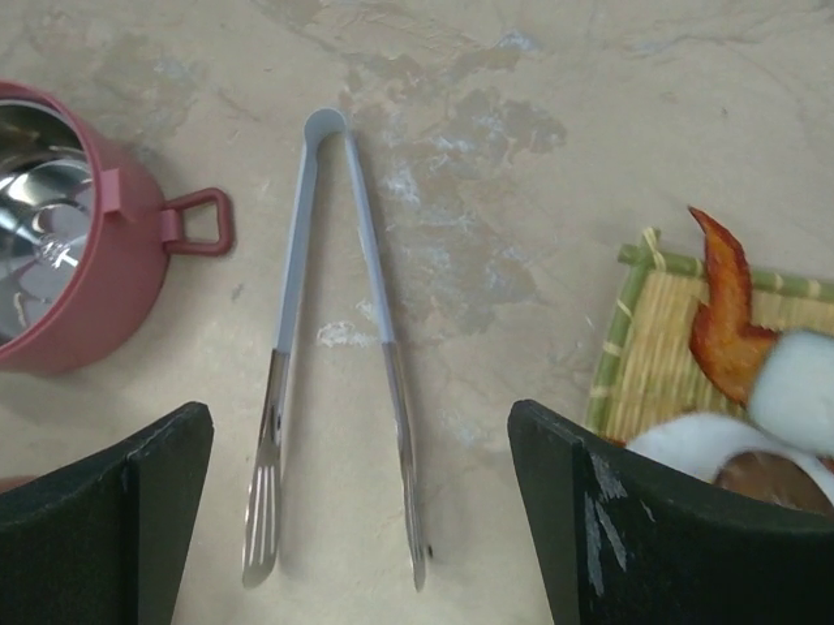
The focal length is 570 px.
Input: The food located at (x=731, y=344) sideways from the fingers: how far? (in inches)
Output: right: 6.3
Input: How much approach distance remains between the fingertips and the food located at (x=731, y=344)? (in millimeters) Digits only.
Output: 77
